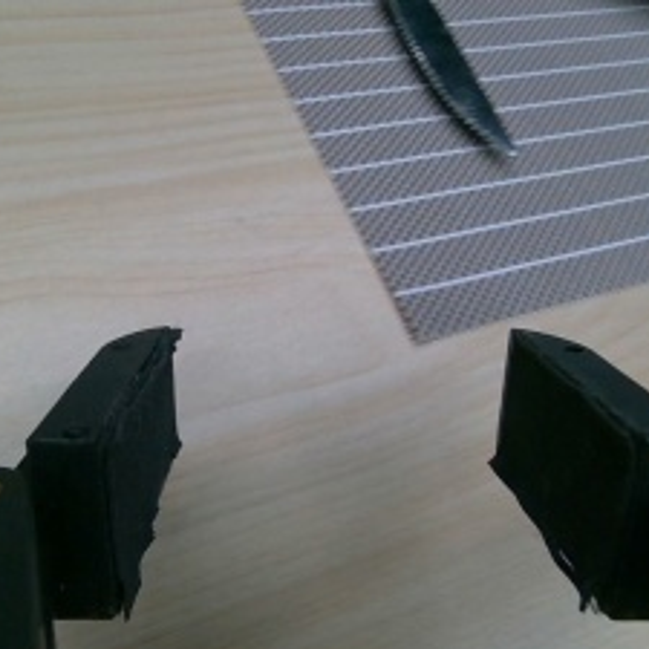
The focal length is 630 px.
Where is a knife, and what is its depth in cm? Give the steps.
Location: (451, 73)
Edges: (429, 89), (469, 66)
Size in pixels = sqrt((469 - 429)^2 + (89 - 66)^2) = 46 px
True size: about 1.4 cm
Distance = focal length * true size / size in pixels = 630 * 1.4 / 46 = 19.2 cm
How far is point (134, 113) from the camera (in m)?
0.16
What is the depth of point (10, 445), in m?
0.11
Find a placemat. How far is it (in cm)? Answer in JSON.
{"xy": [601, 186], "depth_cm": 17.1}
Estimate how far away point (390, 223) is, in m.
0.15
